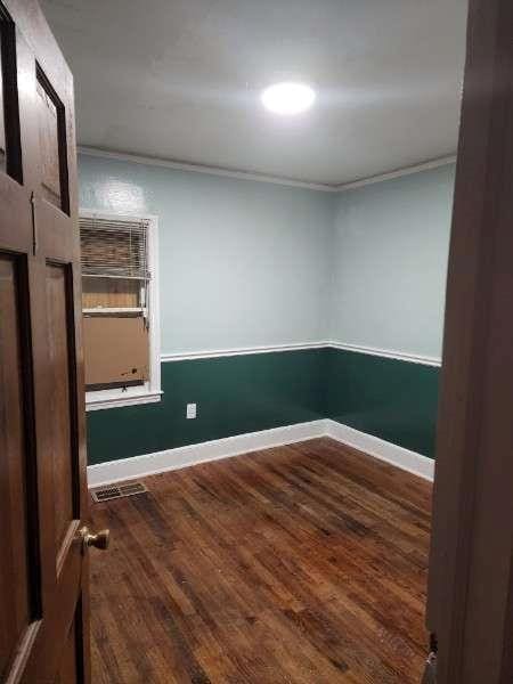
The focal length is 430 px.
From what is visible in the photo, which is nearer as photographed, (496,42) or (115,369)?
(496,42)

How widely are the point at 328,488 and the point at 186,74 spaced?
2687 millimetres

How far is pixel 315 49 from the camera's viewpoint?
1.58 m

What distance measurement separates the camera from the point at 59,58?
0.93 m

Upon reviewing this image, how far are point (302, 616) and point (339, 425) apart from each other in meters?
2.24

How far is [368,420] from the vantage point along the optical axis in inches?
147

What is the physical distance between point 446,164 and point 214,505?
111 inches

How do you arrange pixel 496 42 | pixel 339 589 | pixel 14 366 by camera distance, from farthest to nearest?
pixel 339 589 → pixel 14 366 → pixel 496 42

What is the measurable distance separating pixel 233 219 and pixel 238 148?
2.26ft

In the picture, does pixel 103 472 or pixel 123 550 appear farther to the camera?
pixel 103 472

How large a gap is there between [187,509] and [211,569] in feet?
2.10

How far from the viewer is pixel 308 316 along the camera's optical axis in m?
3.97

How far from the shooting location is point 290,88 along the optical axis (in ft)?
6.23

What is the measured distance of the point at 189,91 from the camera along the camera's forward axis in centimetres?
196

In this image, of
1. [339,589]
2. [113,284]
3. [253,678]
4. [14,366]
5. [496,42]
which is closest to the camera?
[496,42]

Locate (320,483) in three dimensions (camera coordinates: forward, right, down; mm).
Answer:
(3188, 480, 1058)

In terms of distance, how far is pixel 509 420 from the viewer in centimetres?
44

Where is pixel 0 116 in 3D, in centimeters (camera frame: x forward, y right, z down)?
(61, -36, -32)

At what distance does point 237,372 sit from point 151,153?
179cm

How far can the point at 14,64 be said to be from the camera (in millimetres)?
651

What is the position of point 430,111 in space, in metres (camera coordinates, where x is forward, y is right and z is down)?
(2.16, 0.88, -1.17)

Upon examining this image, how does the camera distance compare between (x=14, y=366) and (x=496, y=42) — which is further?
(x=14, y=366)

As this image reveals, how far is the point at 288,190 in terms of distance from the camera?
367 cm
